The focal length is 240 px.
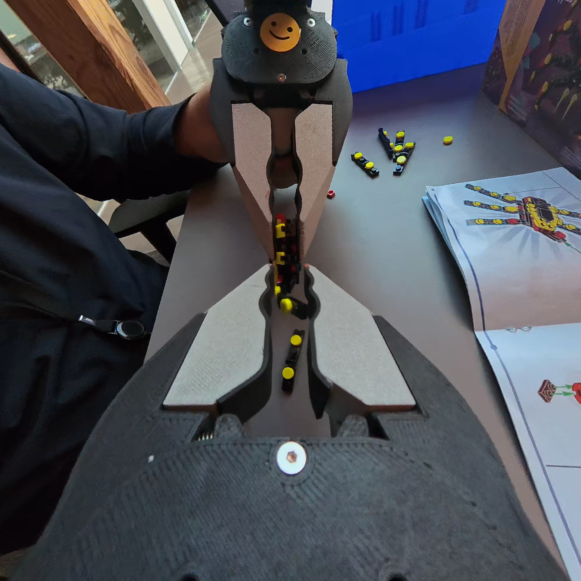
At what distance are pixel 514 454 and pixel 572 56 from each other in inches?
10.45

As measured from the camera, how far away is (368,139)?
0.287m

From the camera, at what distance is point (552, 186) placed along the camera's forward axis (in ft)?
0.603

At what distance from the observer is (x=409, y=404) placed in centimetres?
6.4

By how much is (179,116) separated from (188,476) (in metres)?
0.347

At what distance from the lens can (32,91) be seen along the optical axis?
0.864 ft

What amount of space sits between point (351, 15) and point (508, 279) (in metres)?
0.330

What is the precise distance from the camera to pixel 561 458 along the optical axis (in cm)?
11.9

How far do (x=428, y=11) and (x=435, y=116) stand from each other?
104 mm

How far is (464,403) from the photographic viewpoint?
65 mm

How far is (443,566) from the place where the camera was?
3.8 centimetres

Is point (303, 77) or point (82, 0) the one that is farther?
point (82, 0)

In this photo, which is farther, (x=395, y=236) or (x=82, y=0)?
(x=82, y=0)

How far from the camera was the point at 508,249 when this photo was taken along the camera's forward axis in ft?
0.523

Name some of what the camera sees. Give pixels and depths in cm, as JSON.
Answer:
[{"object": "blue bin", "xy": [408, 41], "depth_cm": 28.3}, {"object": "yellow stud", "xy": [448, 139], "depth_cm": 24.3}]

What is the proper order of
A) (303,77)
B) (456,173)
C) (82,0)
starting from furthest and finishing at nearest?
(82,0) > (456,173) > (303,77)

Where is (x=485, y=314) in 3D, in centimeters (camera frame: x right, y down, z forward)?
(12.4, 1.5, 15.5)

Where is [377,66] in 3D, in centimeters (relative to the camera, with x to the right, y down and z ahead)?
(11.1, -28.6, 31.2)
